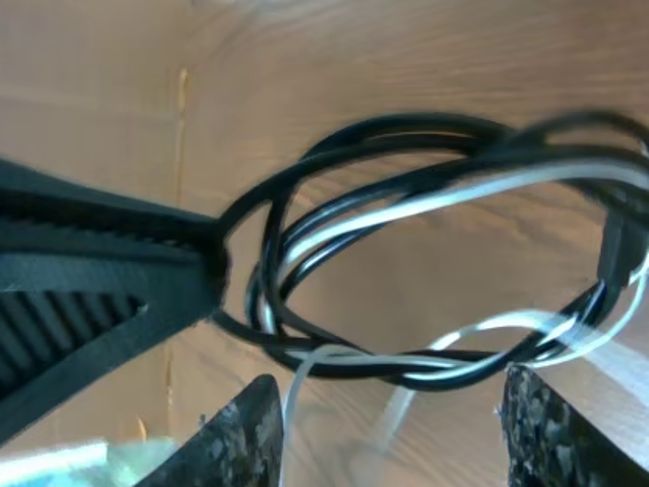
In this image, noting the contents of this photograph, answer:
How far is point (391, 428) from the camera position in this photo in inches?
15.61

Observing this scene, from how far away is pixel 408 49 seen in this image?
0.385 m

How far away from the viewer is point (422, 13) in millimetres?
371

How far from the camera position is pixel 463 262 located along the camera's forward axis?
332 millimetres

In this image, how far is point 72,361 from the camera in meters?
0.113

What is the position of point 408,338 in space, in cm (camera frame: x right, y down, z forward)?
(6.5, 7.2, 38.0)

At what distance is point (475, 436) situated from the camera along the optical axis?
0.320 metres

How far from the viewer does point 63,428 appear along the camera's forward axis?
92.5 cm

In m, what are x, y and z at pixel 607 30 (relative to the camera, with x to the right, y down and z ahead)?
(0.146, -0.110, 0.244)

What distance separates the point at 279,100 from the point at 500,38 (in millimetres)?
321

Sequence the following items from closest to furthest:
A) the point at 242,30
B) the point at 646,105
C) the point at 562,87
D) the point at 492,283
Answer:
the point at 646,105 → the point at 562,87 → the point at 492,283 → the point at 242,30

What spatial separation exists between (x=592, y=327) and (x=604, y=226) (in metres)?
0.053

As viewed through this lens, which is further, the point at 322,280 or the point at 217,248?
the point at 322,280

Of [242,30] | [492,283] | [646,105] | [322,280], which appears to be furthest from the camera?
[242,30]

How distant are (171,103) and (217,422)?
36.33 inches

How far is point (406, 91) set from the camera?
0.386 m

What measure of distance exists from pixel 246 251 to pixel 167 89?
420 millimetres

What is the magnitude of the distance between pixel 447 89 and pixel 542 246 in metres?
0.135

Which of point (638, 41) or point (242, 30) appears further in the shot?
point (242, 30)

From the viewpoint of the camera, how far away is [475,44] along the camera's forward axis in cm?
32.4

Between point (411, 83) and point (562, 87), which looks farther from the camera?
point (411, 83)

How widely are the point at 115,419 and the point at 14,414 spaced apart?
94.2 cm

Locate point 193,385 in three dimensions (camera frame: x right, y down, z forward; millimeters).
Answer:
(-209, 230, 849)
